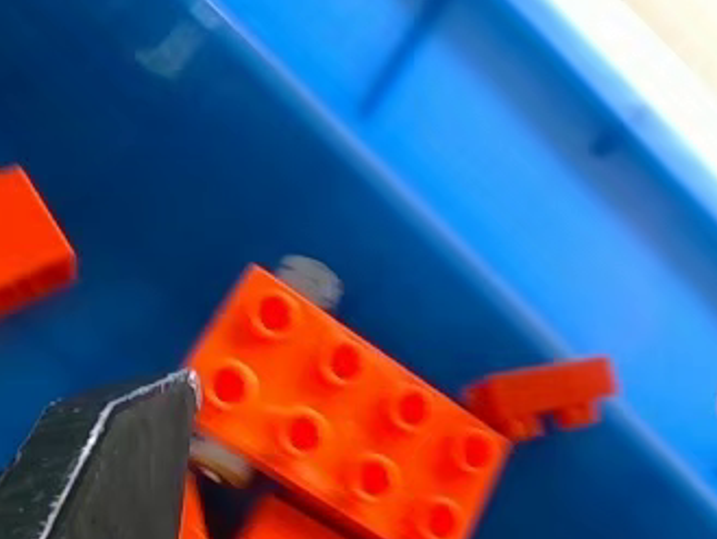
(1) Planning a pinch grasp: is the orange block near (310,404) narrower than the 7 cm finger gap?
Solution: Yes
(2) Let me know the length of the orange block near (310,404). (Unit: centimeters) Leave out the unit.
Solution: 5.9
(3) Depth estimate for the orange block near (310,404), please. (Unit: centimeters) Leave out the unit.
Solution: 15.1
